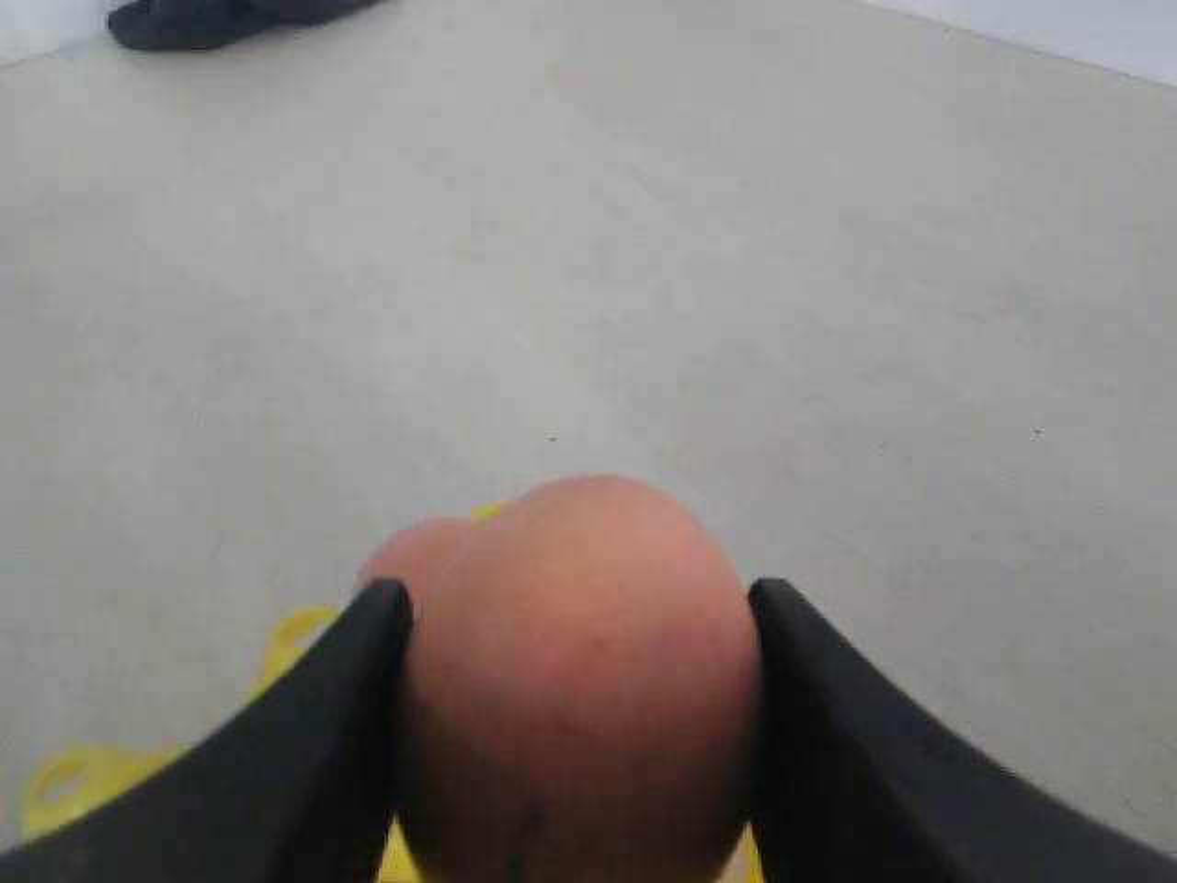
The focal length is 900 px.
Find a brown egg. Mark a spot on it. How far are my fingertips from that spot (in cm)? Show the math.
Where the fingertips would meet: pixel (581, 644), depth ≈ 12.0 cm
Brown egg: pixel (582, 672), depth ≈ 9.0 cm
Ahead = object depth − fingertip depth = 9.0 − 12.0 = -3.0 cm
Right of the fingertips ≈ 0.0 cm
Down from the fingertips ≈ -0.5 cm
Distance = √(ahead² + right² + down²) = √((-3.0)² + 0.0² + (-0.5)²) = 3.0 cm
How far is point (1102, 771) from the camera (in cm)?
20.0
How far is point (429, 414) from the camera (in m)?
0.318
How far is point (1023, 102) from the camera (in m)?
0.461
